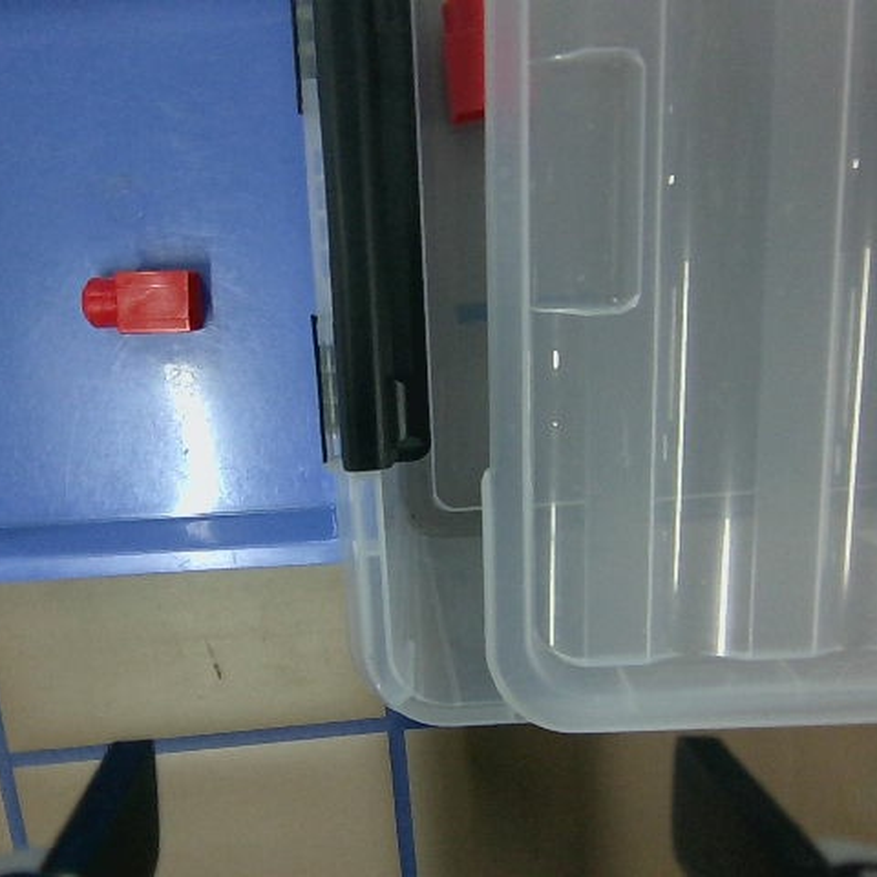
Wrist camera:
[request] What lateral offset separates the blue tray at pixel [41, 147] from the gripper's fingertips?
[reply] 176 mm to the left, approximately.
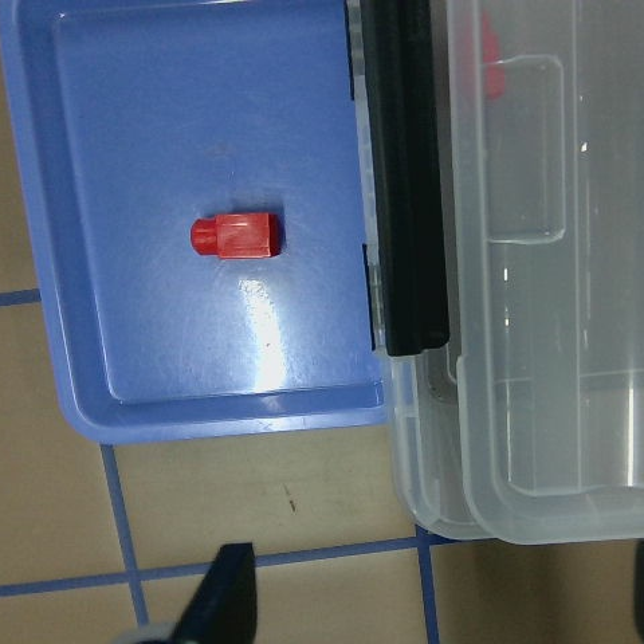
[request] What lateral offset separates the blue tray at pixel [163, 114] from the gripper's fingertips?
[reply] 182 mm to the left, approximately.
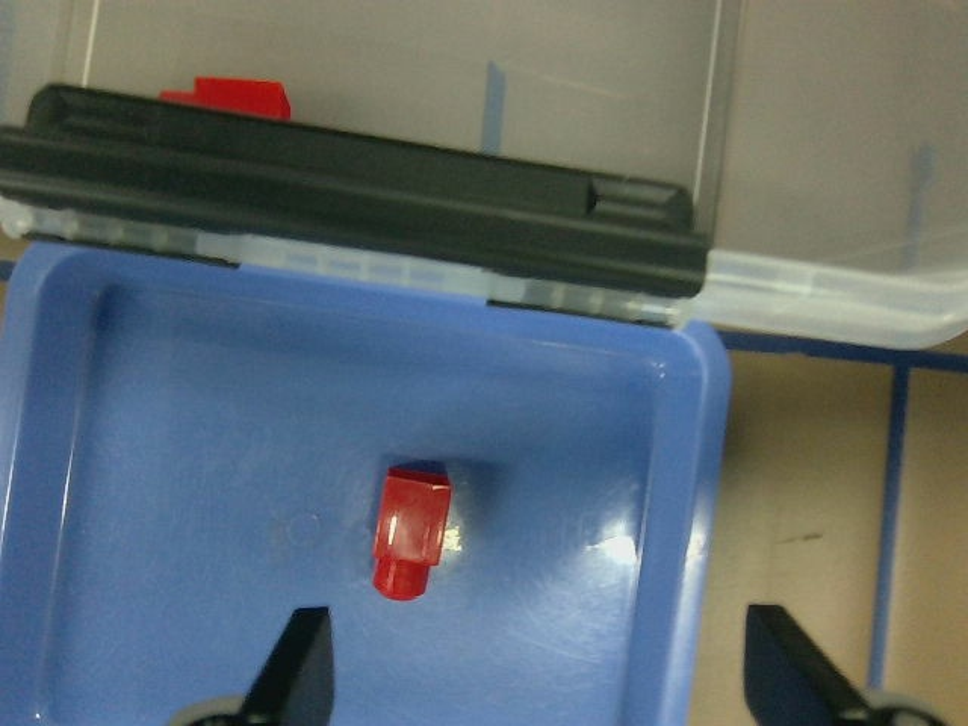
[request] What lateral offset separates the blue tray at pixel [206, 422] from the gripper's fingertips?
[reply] 148 mm to the left, approximately.
